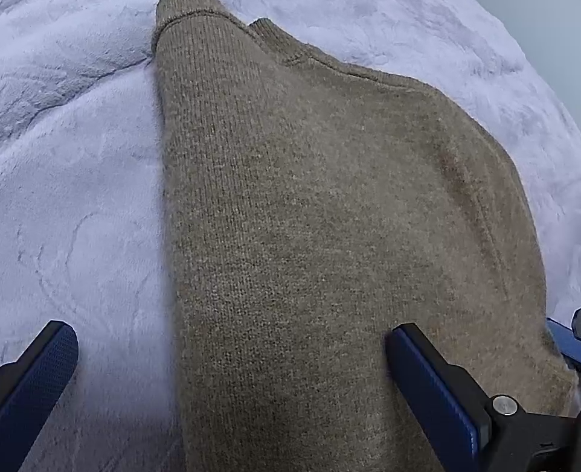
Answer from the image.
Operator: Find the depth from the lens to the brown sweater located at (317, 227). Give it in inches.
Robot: 4.3 inches.
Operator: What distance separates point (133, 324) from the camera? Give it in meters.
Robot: 0.121 meters.
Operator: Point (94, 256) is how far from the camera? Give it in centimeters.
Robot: 12.3 centimeters.
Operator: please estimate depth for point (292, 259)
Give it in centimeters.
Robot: 10.3 centimeters.
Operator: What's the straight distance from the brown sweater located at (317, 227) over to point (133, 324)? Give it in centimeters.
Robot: 7.2 centimeters.
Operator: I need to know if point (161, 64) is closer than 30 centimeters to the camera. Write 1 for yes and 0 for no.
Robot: 1
